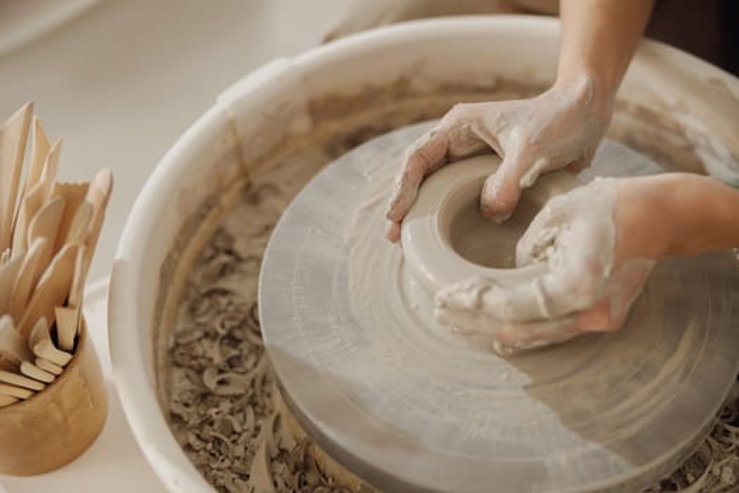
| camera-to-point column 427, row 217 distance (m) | 0.837 |
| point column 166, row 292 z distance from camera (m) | 0.960 |
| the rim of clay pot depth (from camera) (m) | 0.851 |
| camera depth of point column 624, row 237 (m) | 0.776 |
